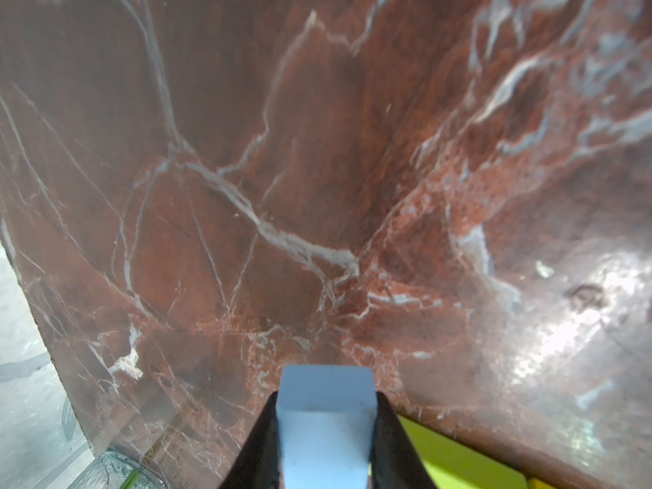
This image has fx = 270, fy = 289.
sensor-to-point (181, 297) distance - 15 cm
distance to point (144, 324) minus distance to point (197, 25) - 9 cm
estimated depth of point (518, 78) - 6 cm
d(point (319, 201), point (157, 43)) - 7 cm
